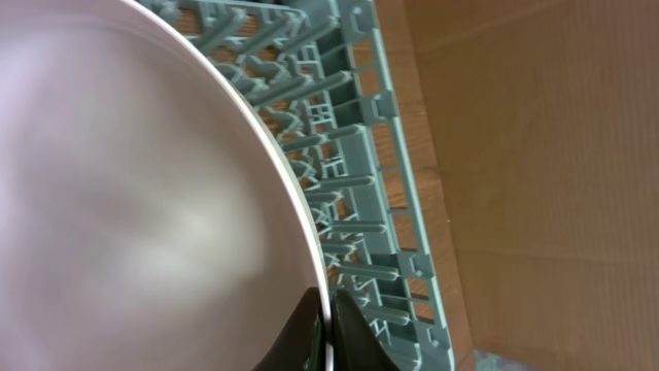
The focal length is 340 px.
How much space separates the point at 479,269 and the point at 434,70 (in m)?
0.365

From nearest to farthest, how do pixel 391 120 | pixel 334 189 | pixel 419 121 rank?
pixel 391 120, pixel 334 189, pixel 419 121

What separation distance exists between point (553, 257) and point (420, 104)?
326mm

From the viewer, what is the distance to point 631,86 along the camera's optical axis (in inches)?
16.23

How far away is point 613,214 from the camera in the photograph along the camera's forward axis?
458 mm

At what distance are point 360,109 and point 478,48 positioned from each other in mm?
269

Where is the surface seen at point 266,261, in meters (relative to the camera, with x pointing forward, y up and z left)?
(0.101, -0.023, 0.018)

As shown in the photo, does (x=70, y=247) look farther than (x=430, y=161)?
No

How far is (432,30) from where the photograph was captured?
551 mm

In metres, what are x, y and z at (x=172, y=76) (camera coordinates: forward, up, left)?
(0.092, 0.030, 0.043)

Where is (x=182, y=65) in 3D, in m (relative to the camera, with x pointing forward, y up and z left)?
(0.090, 0.032, 0.039)

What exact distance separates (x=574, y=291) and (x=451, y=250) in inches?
7.51

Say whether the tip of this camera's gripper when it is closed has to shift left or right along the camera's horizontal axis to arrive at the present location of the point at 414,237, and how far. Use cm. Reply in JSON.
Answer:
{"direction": "right", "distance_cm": 10.0}

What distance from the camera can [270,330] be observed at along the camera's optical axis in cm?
10.6

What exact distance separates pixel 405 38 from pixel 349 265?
0.400 meters

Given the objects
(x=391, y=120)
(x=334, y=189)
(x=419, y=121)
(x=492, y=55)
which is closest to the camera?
(x=391, y=120)

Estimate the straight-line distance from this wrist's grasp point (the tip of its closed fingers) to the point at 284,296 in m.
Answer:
0.015

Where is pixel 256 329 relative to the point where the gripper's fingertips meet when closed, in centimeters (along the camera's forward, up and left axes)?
(1.2, -1.2, 2.2)

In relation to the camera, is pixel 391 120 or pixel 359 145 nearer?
pixel 391 120

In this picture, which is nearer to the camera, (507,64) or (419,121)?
(507,64)

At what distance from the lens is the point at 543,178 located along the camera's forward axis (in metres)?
0.503

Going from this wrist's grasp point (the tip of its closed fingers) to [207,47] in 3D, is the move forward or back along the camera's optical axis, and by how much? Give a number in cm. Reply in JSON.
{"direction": "forward", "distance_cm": 18.0}

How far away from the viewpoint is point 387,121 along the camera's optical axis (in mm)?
361

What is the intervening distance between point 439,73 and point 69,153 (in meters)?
0.563

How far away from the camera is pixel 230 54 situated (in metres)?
0.320

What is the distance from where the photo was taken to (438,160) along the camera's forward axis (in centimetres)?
60.7

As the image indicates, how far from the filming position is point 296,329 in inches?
2.72
